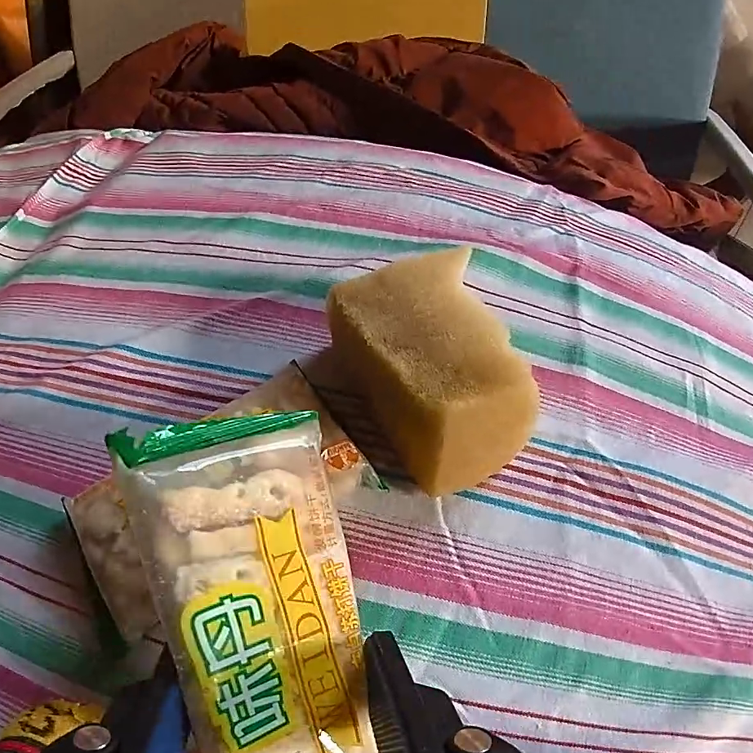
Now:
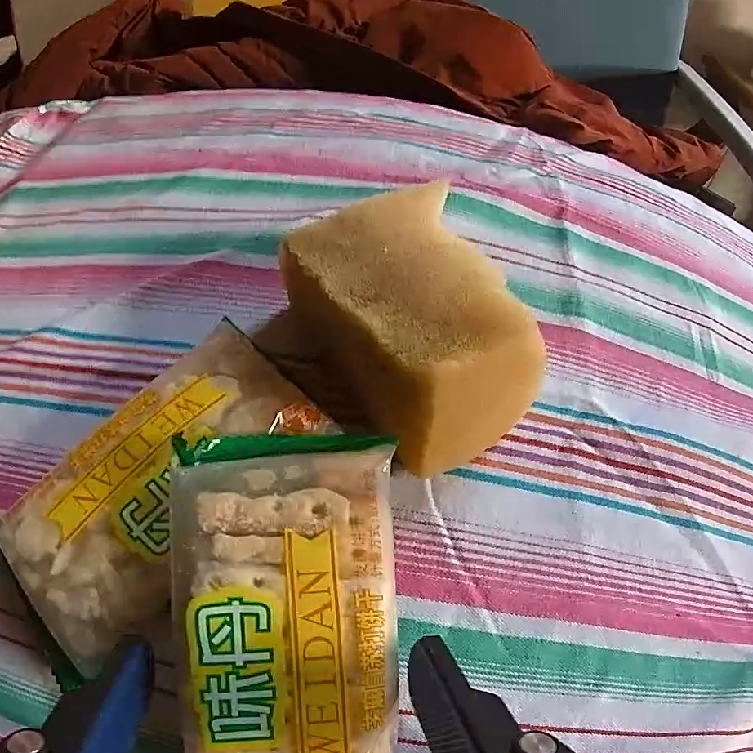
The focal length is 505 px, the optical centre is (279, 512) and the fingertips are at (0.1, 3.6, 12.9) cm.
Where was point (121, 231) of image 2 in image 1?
[184, 263]
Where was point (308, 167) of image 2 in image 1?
[353, 218]
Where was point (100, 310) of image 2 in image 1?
[167, 334]
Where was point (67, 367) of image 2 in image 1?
[136, 381]
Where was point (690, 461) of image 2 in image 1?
[672, 495]
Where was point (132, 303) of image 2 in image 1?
[195, 330]
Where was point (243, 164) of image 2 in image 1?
[296, 211]
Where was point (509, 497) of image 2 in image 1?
[507, 518]
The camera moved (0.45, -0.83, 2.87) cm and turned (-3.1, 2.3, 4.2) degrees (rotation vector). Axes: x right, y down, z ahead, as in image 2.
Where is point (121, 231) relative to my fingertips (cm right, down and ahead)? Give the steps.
In image 1: (184, 263)
Lens distortion: too large to triangulate
Depth by eye ≈ 18.8 cm
Right of the camera ≈ -6.9 cm
Down from the camera ≈ -12.3 cm
From the fingertips = (right, down, depth) - fingertips = (-6.9, -12.3, 18.8) - (0.1, 3.6, 12.9) = (-7.0, -15.9, 5.9) cm
Between the fingers? no
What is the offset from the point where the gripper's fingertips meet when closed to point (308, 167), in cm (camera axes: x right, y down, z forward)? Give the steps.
In image 1: (353, 218)
Lens distortion: too large to triangulate
Depth by eye ≈ 19.5 cm
Right of the camera ≈ 1.3 cm
Down from the camera ≈ -16.1 cm
From the fingertips = (right, down, depth) - fingertips = (1.3, -16.1, 19.5) - (0.1, 3.6, 12.9) = (1.2, -19.7, 6.6) cm
Between the fingers? no
